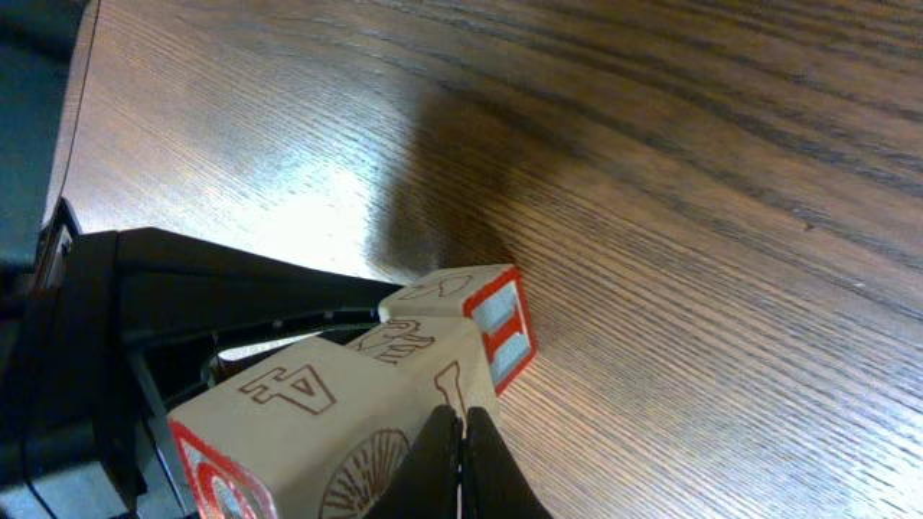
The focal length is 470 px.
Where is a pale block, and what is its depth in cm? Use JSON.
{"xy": [476, 293], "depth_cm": 12.2}
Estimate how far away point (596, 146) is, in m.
0.115
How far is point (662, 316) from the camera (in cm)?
11.8
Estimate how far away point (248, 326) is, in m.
0.111
